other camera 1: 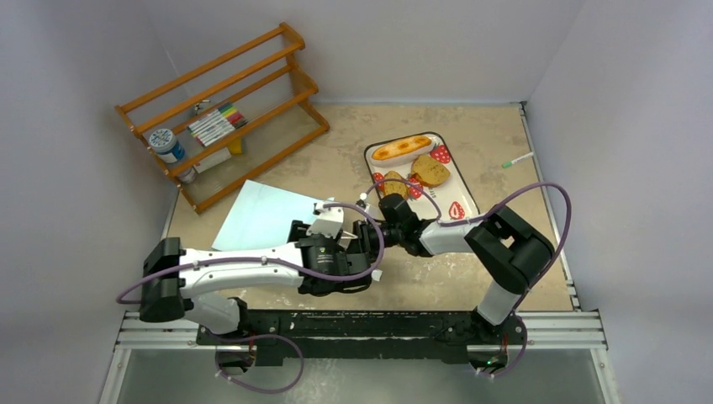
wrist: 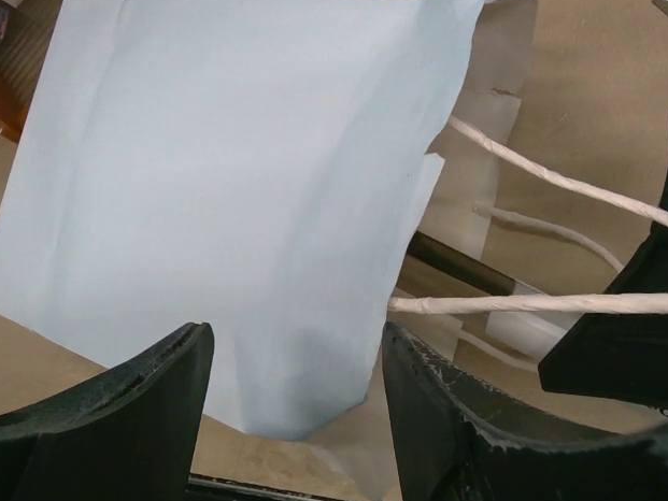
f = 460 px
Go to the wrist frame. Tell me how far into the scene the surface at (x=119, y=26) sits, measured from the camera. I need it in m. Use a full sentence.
The surface at (x=119, y=26) is at a depth of 0.253 meters.
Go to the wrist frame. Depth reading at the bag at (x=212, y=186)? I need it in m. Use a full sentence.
Measured from the camera, the bag at (x=212, y=186) is 0.221 meters away.
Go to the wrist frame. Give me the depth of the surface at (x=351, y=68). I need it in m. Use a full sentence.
In camera coordinates, the surface at (x=351, y=68) has a depth of 0.204 meters.
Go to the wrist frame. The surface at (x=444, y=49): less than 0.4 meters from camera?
Yep
